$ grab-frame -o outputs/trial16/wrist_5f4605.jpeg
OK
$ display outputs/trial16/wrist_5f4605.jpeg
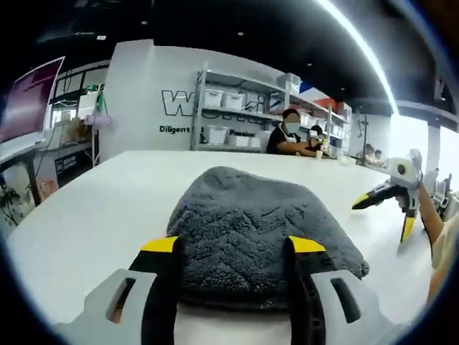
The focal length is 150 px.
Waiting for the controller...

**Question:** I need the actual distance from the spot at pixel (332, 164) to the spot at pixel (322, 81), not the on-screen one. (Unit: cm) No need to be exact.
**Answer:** 339 centimetres

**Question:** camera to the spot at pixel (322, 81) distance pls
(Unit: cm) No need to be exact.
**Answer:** 298 centimetres

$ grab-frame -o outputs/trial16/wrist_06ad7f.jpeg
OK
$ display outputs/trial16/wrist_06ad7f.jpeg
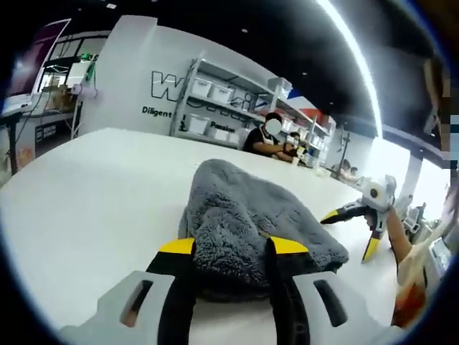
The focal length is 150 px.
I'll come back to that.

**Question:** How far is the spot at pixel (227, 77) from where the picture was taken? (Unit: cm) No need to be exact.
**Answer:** 226 centimetres

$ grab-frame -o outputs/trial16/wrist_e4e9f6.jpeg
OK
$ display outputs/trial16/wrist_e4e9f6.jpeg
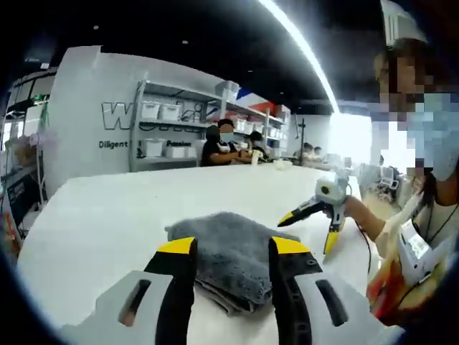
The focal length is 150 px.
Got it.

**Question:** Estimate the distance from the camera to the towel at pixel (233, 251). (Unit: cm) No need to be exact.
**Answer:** 19 centimetres

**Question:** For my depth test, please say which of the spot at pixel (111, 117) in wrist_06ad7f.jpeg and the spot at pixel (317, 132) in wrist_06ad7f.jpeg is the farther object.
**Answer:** the spot at pixel (317, 132) in wrist_06ad7f.jpeg

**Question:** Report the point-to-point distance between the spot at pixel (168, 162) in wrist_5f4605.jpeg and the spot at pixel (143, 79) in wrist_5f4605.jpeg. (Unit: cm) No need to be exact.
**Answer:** 234 centimetres

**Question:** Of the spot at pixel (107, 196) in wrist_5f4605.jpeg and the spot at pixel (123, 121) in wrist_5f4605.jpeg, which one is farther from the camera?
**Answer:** the spot at pixel (123, 121) in wrist_5f4605.jpeg

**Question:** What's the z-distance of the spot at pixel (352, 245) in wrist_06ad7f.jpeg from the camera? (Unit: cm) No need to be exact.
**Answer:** 22 centimetres

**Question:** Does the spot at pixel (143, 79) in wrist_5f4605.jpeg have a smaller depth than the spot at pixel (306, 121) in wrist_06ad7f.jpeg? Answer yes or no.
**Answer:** yes

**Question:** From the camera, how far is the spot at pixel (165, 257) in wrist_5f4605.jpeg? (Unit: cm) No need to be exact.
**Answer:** 7 centimetres

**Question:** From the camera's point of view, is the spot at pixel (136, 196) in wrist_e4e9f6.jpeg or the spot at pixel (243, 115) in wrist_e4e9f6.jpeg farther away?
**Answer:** the spot at pixel (243, 115) in wrist_e4e9f6.jpeg

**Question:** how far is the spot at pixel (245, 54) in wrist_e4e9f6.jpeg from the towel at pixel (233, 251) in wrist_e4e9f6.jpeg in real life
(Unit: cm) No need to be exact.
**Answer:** 313 centimetres

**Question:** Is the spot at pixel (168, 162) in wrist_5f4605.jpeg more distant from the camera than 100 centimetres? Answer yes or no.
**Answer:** no

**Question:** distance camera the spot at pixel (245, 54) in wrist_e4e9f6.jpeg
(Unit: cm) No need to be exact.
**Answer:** 224 centimetres

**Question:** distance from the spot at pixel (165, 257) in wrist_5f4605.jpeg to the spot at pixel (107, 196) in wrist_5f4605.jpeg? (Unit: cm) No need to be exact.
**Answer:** 27 centimetres

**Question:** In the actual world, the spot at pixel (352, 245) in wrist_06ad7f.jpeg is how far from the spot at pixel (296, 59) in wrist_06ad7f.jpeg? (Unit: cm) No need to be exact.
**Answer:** 323 centimetres

